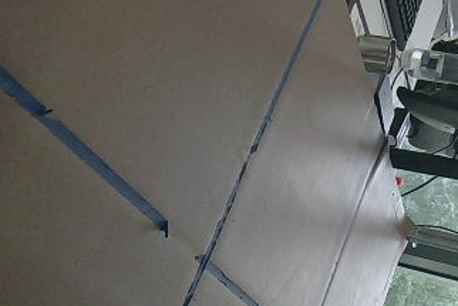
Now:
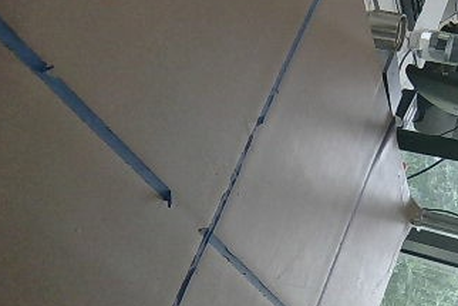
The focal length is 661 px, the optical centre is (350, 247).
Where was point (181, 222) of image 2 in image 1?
[178, 251]
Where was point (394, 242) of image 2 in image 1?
[390, 259]
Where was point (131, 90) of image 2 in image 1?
[127, 127]
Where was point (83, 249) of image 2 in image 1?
[83, 282]
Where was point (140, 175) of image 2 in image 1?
[137, 208]
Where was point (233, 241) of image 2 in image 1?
[230, 266]
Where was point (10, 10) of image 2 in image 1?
[11, 59]
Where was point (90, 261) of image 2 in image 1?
[90, 292]
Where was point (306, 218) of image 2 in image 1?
[301, 240]
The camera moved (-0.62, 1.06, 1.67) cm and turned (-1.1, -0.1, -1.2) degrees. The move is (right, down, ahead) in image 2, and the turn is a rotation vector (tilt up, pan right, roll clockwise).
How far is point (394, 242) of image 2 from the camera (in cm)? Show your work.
Match in image 1: (390, 259)
Lens distortion: small
Corrected for the turn = (390, 259) rotated by (1.1, 0.1, 1.2) degrees = (391, 247)
Parallax in y = 247 - 242 = 5 px, too small to triangulate
Depth ≈ 142.0 cm
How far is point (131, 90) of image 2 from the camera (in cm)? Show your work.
Match in image 1: (127, 127)
Lens distortion: small
Corrected for the turn = (127, 127) rotated by (1.1, 0.1, 1.2) degrees = (130, 109)
Parallax in y = 109 - 90 = 19 px
Pixels from centre = 109 - 247 = -138 px
Depth = (focal length × move down - pixels from centre × move ahead) / parallax = (661 × 1.06 - (-138) × 1.67) / 19 = (700.66 - (-230.46)) / 19 = 931.12 / 19 = 49.0 cm
